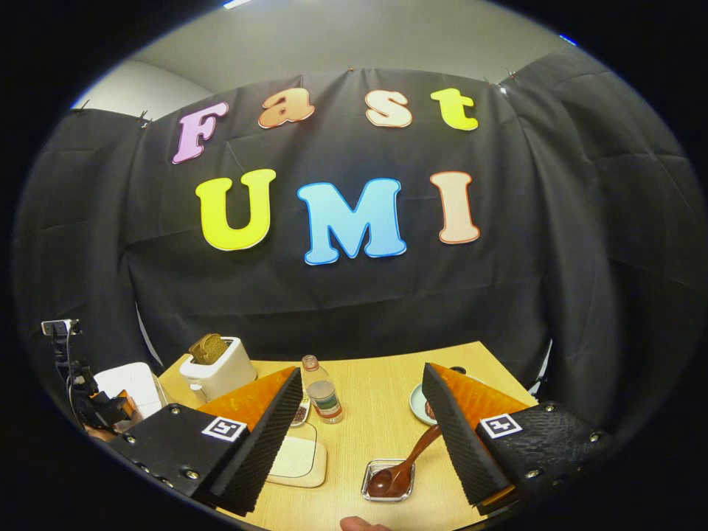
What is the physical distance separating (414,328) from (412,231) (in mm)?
374

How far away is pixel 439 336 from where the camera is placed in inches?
30.19

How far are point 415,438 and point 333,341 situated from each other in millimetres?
490

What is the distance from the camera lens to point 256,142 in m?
0.714

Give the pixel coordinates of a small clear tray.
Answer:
(371,488)

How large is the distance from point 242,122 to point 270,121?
0.419 feet

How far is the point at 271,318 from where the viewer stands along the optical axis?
2.516 feet

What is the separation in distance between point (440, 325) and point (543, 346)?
551 millimetres

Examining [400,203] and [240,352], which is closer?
[240,352]

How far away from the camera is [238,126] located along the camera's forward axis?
0.701m

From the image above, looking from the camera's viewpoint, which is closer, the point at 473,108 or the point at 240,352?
the point at 240,352

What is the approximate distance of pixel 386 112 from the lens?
0.727 metres

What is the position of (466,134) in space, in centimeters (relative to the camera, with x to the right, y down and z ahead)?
(44.4, -59.8, 73.0)

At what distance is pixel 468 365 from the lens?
1.758ft

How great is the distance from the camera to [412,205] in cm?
74.4

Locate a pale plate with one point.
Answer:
(420, 404)

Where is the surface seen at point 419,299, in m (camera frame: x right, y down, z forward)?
(0.217, 0.127, 0.760)

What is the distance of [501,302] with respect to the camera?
0.747 metres
